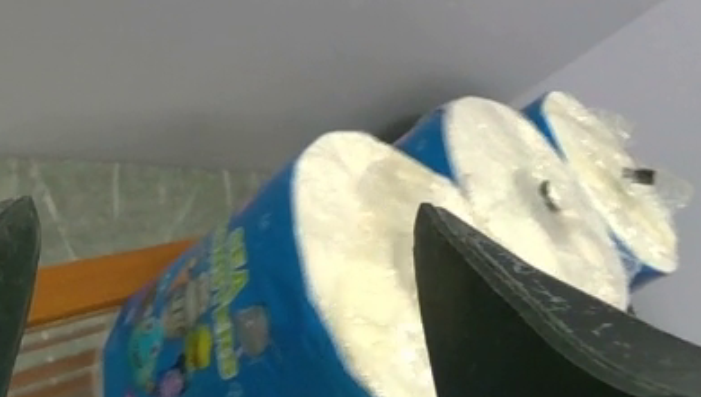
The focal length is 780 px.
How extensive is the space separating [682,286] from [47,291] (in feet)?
2.699

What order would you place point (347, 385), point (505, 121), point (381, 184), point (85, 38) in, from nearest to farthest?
point (347, 385) < point (381, 184) < point (505, 121) < point (85, 38)

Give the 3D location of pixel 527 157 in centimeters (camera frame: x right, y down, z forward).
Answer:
(7.3, -1.8, 33.7)

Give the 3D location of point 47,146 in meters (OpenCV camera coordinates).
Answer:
(-0.265, -0.045, 0.650)

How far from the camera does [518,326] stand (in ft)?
0.316

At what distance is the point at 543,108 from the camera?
40.8 centimetres

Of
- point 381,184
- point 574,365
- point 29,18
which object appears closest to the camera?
point 574,365

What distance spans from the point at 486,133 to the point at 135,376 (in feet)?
0.548

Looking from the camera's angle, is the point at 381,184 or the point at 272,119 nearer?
the point at 381,184

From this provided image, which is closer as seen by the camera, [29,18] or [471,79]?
[29,18]

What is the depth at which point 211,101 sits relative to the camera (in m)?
0.707

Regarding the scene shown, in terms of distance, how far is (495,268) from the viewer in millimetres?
112

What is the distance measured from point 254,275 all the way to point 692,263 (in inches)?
32.41

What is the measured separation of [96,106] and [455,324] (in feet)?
1.850

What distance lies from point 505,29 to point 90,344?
66.8 centimetres

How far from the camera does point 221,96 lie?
2.319 feet

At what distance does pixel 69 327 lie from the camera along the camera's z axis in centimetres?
26.7

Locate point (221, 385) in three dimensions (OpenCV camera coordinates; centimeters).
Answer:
(-3.5, 4.9, 20.8)

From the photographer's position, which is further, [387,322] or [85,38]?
[85,38]

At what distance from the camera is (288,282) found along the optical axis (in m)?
0.194

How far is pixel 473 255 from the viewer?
0.386 feet

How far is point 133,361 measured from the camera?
0.237 metres

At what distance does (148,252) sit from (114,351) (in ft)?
0.180
